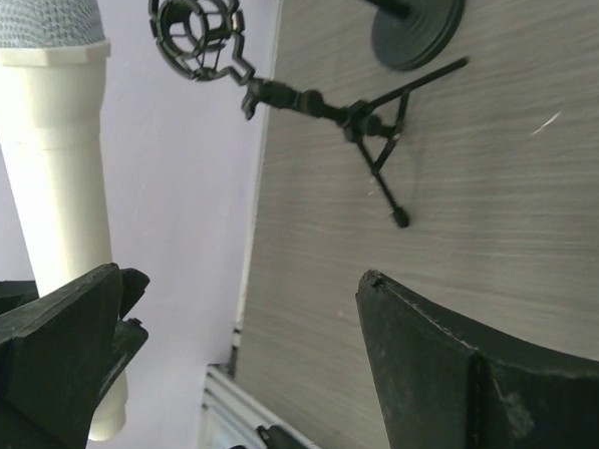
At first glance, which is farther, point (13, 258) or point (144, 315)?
point (144, 315)

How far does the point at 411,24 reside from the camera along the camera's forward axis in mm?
478

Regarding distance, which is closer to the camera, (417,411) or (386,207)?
(417,411)

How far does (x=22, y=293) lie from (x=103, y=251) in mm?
70

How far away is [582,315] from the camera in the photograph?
34.4 cm

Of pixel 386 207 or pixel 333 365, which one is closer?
pixel 386 207

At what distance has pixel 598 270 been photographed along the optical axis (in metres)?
0.34

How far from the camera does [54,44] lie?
0.417ft

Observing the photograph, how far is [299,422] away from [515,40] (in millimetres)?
491

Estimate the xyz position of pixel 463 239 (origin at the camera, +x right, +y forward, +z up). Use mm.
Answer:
(150, 425, -14)

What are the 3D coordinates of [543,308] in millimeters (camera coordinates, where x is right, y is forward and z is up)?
(190, 365, -66)

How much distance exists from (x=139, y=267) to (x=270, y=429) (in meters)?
0.32

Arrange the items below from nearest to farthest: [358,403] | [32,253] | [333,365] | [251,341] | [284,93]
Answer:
1. [32,253]
2. [284,93]
3. [358,403]
4. [333,365]
5. [251,341]

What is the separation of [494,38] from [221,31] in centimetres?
25.3

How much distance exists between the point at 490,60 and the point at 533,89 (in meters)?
0.06

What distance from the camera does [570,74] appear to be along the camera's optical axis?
0.37m

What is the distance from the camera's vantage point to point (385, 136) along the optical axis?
1.565ft

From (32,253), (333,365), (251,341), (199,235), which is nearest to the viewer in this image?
(32,253)

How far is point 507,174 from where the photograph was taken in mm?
400

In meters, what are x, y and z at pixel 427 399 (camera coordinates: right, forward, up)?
(0.028, 0.098, -0.038)

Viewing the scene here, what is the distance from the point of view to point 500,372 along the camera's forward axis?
7.2 cm

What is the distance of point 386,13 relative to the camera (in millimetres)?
477
